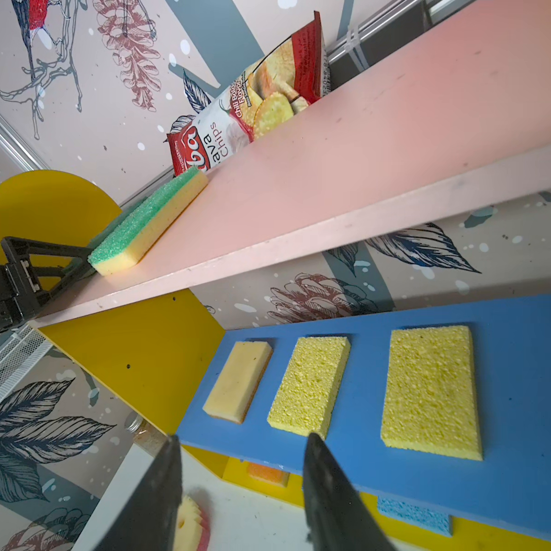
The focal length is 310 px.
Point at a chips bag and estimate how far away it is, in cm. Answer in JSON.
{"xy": [285, 81], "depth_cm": 32.2}
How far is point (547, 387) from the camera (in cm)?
25.4
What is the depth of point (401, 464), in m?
0.279
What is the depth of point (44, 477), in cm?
69.8
